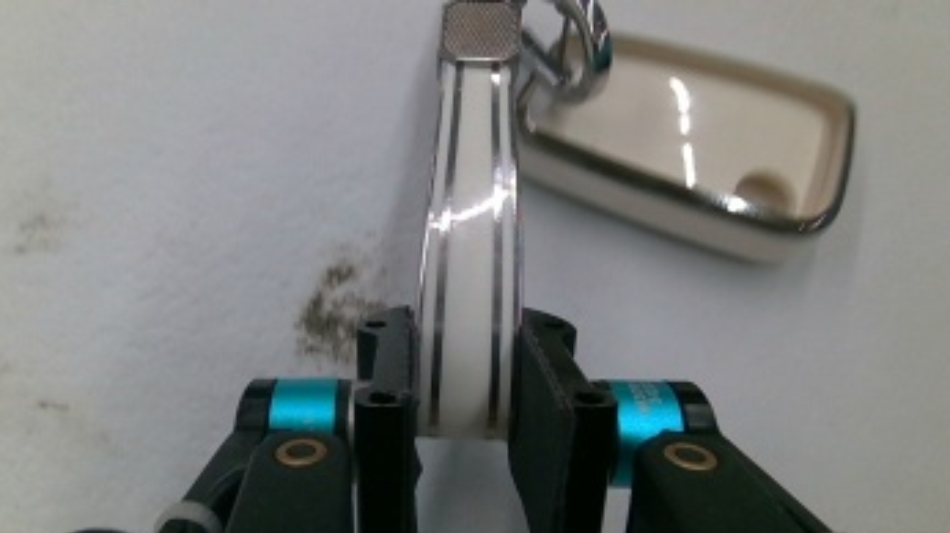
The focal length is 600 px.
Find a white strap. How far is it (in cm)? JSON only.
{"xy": [468, 248], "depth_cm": 9.7}
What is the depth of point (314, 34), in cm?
14.8
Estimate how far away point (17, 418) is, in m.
0.13
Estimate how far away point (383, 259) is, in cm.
13.4
